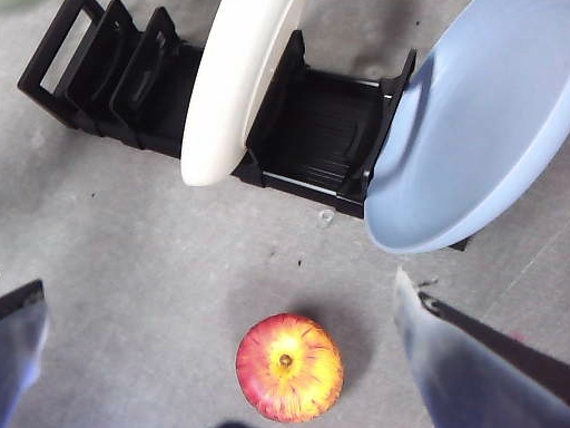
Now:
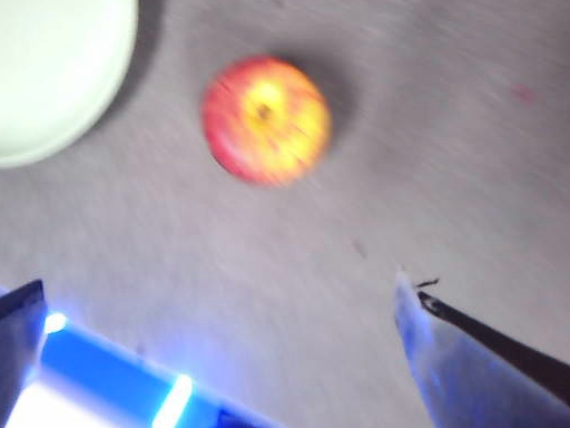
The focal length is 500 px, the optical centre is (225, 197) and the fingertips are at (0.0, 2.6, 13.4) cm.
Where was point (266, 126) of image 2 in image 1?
[286, 373]
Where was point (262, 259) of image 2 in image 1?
out of view
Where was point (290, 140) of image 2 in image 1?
[306, 385]
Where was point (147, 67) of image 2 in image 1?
[198, 315]
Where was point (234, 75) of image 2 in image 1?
[261, 327]
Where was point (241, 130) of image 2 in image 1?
[266, 376]
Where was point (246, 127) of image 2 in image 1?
[270, 373]
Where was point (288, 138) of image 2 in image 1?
[305, 384]
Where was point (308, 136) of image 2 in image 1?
[322, 382]
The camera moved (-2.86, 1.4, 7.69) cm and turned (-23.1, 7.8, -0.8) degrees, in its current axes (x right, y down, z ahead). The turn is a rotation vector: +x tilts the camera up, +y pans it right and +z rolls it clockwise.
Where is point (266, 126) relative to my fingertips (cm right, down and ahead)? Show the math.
Same point in image 1: (286, 373)
Lens distortion: small
With the camera's turn undone = (286, 373) rotated by (23.1, -7.8, 0.8) degrees = (214, 164)
Parallax in x = 214 - 266 = -52 px
Pixels from centre = 214 - 225 = -11 px
Depth = (focal length * move right - pixels from centre * move ahead) / parallax = (500 * (-2.86) - (-11) * 7.69) / (-52) = (-1430 - (-84.59)) / (-52) = -1345.41 / (-52) = 25.9 cm
Right of the camera = (x - centre x) * depth / focal length = (266 - 225) * 25.9 / 500 = 2.1 cm
Down from the camera = (y - centre y) * depth / focal length = (126 - 197) * 25.9 / 500 = -3.7 cm
Offset = (right, down, depth) - fingertips = (2.1, -3.7, 25.9) - (0.0, 2.6, 13.4) = (2.1, -6.3, 12.5) cm
If I closed now, would that point be between the fingertips? no
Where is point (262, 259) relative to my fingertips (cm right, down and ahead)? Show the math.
Same point in image 1: out of view, so can't triangulate
Depth ≈ 33.3 cm
Right of the camera = (x - centre x) * depth / focal length = (262 - 225) * 33.3 / 500 = 2.5 cm
Down from the camera = (y - centre y) * depth / focal length = (259 - 197) * 33.3 / 500 = 4.1 cm
Offset = (right, down, depth) - fingertips = (2.5, 4.1, 33.3) - (0.0, 2.6, 13.4) = (2.5, 1.5, 19.9) cm
If I closed now, would that point be between the fingertips? no
